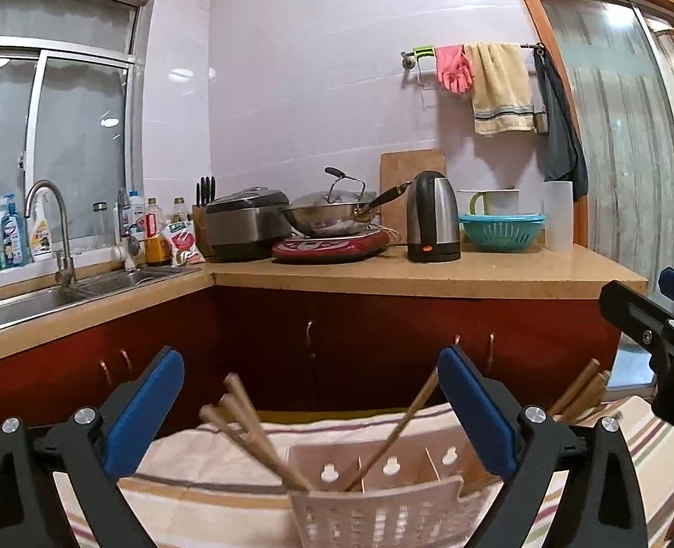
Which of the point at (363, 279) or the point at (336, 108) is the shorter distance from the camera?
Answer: The point at (363, 279) is in front.
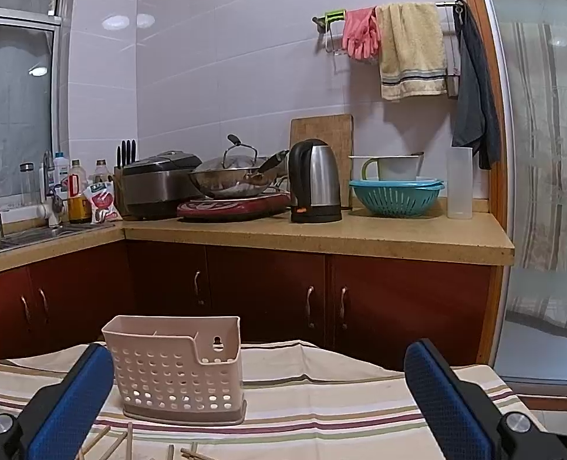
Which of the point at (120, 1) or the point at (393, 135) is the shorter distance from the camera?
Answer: The point at (393, 135) is in front.
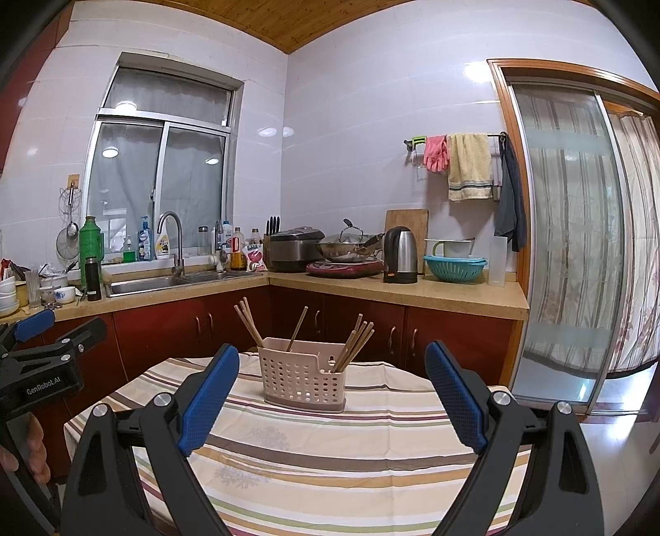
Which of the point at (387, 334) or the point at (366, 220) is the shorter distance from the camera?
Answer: The point at (387, 334) is in front.
